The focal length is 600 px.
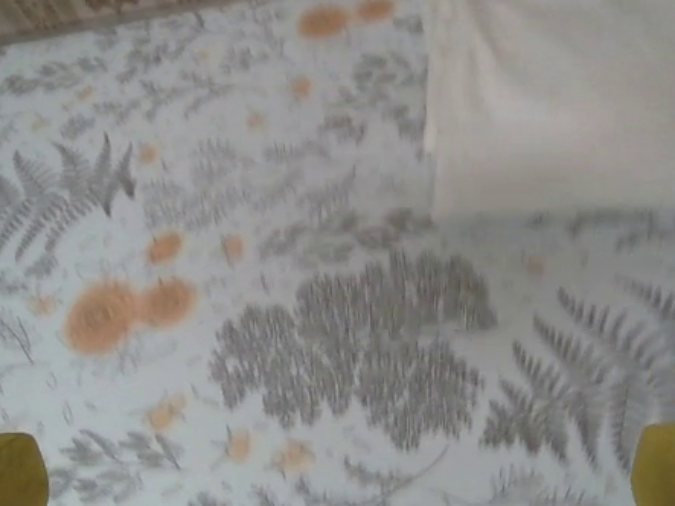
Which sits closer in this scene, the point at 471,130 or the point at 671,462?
the point at 671,462

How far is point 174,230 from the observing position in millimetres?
376

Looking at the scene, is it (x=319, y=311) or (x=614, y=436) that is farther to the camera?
(x=319, y=311)

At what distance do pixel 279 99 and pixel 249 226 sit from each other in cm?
10.4

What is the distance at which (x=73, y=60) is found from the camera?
1.574ft

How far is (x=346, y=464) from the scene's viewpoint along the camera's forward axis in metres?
0.29

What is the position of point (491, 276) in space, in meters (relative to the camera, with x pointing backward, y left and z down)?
(-0.322, -0.083, 0.012)

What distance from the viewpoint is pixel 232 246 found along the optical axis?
14.24 inches

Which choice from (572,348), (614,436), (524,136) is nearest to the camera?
(614,436)

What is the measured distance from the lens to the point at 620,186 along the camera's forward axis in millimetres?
324

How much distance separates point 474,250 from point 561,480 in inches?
4.84

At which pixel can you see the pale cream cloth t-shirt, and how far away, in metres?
(619, 64), 0.341 metres

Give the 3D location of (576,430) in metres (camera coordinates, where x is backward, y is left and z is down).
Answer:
(-0.277, -0.110, 0.082)

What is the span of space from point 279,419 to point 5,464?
22.7 centimetres

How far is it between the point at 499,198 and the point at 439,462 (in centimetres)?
14.6

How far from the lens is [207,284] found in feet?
1.16

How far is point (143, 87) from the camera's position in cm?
44.7

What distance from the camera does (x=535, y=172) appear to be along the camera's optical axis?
1.108 feet
